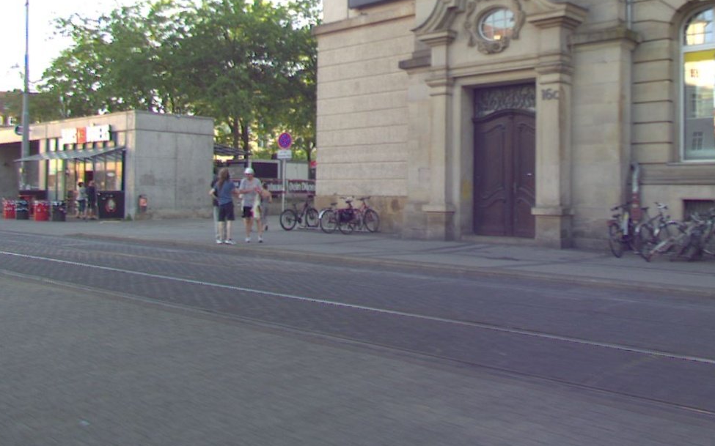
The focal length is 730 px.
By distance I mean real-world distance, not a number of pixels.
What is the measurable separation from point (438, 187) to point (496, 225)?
1771mm

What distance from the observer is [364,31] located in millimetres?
23704

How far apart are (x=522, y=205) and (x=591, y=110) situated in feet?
10.1

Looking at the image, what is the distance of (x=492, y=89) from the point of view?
1891 cm

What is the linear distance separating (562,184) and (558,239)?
1233mm

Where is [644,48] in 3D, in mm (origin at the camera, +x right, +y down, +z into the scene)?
(6584, -3896, 16200)

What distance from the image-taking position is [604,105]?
53.5 feet

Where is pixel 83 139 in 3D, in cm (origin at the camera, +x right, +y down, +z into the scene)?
(-1288, -388, 3537)

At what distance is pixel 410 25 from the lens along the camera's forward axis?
22333 millimetres

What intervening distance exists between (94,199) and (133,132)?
3.78 m

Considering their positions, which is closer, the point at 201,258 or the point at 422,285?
the point at 422,285

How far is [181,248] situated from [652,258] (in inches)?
428

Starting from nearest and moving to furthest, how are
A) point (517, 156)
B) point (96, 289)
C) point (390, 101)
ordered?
point (96, 289)
point (517, 156)
point (390, 101)

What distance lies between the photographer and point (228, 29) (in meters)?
41.2

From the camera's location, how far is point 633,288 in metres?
10.0

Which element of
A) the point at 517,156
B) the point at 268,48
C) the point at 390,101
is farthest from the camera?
the point at 268,48

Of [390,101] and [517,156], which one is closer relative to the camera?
[517,156]

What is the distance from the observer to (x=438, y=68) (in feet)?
62.2

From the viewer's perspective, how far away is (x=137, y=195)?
32476 millimetres

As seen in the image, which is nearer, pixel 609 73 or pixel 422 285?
pixel 422 285

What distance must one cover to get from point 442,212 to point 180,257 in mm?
6777

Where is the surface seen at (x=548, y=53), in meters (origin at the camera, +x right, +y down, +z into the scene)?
(4.45, -3.85, 16.60)

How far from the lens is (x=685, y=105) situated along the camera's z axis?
52.8 ft
